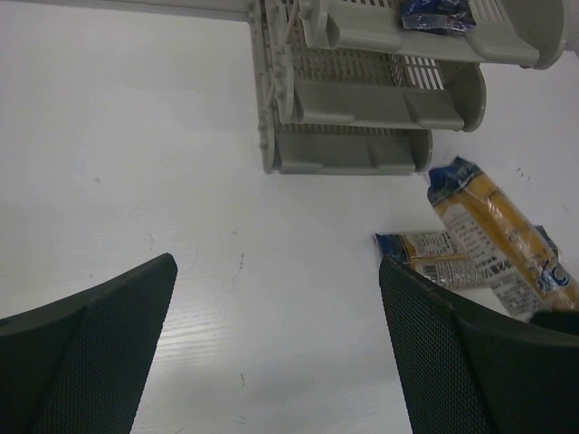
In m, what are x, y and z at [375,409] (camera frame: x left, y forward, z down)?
(-0.098, 0.401, 0.215)

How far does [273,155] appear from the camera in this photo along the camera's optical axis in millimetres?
454

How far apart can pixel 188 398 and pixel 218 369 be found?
40 mm

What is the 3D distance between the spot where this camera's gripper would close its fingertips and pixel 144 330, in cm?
5.7

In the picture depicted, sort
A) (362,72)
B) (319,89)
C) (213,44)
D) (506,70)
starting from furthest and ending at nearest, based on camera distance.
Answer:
(506,70) > (213,44) > (362,72) > (319,89)

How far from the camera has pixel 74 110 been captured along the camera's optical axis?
44.8cm

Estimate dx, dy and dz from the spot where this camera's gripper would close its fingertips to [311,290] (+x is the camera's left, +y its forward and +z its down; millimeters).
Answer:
(-33, 285, 69)

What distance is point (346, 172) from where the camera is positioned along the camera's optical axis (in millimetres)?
503

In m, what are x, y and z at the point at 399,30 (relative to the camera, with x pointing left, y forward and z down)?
(-0.096, 0.309, -0.167)

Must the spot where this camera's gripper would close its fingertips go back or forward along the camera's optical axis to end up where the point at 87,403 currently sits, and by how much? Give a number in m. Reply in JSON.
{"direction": "back", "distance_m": 0.064}

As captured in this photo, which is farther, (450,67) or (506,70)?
(506,70)

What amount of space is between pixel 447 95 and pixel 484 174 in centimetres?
18.2

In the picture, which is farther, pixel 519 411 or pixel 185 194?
pixel 185 194

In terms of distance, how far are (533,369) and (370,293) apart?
40.9cm

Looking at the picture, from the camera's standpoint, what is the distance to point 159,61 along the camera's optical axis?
0.51 m

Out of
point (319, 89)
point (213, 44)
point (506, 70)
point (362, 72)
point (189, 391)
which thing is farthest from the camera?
point (506, 70)

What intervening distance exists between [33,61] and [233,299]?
0.41 meters

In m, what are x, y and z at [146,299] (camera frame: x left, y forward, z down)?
(0.048, 0.118, 0.027)

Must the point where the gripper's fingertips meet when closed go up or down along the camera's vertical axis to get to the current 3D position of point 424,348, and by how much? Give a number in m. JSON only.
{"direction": "down", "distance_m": 0.018}

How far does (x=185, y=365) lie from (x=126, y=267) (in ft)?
0.41

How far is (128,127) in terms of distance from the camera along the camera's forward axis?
45.6cm

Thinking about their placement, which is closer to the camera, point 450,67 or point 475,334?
point 475,334

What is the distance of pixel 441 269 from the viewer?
46.2 cm

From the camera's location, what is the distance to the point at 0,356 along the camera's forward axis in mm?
61

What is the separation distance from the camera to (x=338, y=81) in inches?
16.37

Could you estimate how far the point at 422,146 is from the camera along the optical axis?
519 mm

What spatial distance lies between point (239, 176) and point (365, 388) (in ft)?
0.98
